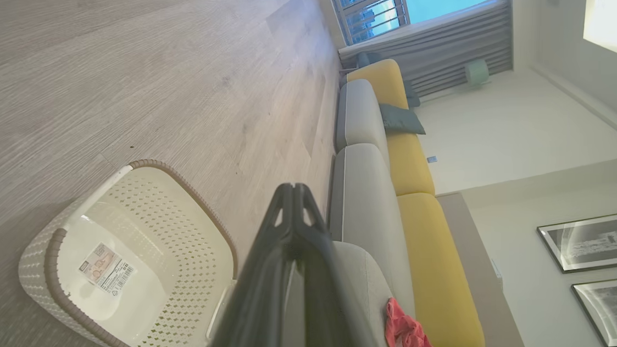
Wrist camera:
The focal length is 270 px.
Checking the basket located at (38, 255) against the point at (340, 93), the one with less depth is the basket located at (38, 255).
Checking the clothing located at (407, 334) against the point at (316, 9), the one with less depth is the clothing located at (407, 334).
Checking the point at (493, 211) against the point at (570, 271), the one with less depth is the point at (570, 271).
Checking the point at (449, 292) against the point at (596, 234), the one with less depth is the point at (449, 292).
